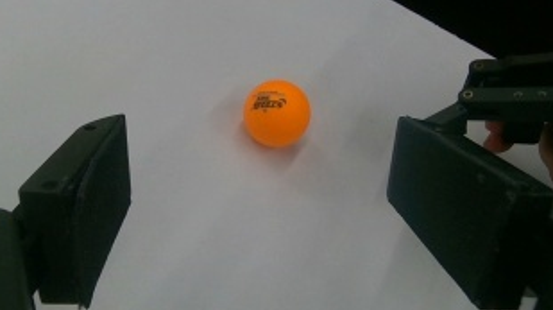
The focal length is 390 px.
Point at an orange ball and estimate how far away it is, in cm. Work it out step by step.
Pixel: (276, 106)
Opposite edges: (277, 81), (277, 147)
Size in the image = 147 - 81 = 66 px
Actual size ≈ 3.8 cm
Depth = focal length * actual size / size in the image = 390 * 3.8 / 66 = 22.5 cm
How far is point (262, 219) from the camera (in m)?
0.215
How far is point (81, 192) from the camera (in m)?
0.069
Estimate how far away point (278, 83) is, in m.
0.226
